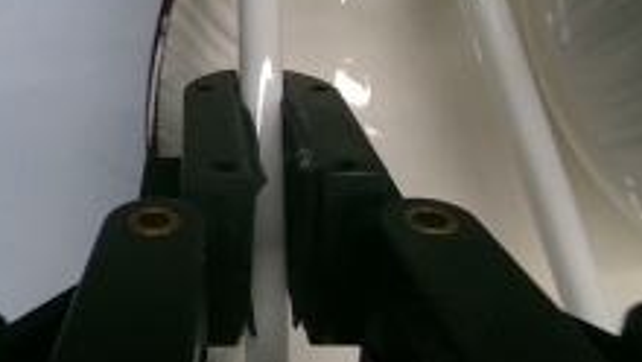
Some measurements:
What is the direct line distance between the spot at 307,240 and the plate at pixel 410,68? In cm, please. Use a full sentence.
The plate at pixel 410,68 lies at a distance from the spot at 307,240 of about 6.7 centimetres.

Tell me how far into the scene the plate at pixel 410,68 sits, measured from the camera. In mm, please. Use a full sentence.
The estimated depth of the plate at pixel 410,68 from the camera is 139 millimetres.

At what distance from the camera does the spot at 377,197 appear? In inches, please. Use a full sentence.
The spot at 377,197 lies at roughly 3.2 inches from the camera.

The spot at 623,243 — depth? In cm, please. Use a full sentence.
The spot at 623,243 appears at a camera distance of 14.4 centimetres.

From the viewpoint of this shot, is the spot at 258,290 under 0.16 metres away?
Yes.

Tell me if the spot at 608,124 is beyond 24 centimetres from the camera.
No.

